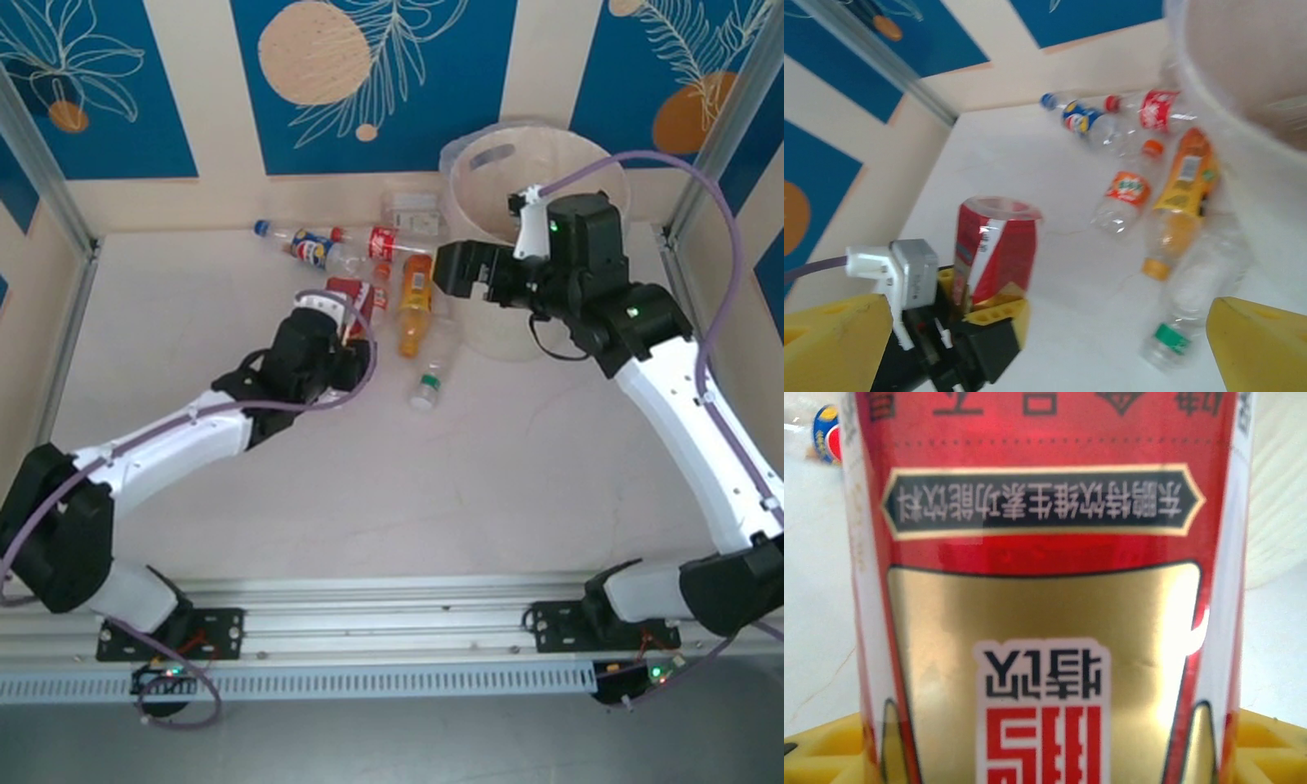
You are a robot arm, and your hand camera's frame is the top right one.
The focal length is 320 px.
Operator: Is the orange-labelled bottle near column 1126, row 192 beyond where the jaws end up after a 10 cm advance along their pointing direction? Write 1 for yes and 0 for no.
Robot: 1
Operator: side-to-side offset of the orange-labelled bottle near column 1126, row 192 from fingertips
Robot: 10.7 cm right
